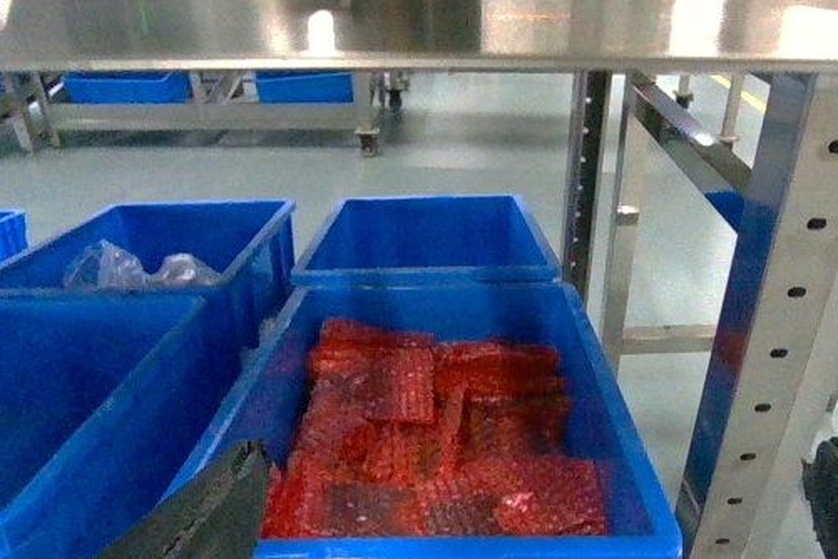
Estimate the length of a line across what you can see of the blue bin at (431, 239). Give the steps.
Physical size ≈ 34.5 cm
Opposite edges: (312, 243), (545, 237)
Size in the image = √((545 - 312)² + (243 - 237)²) = 233 px
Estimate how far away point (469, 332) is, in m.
0.863
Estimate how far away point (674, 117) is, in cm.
82.4
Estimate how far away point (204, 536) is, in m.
0.079
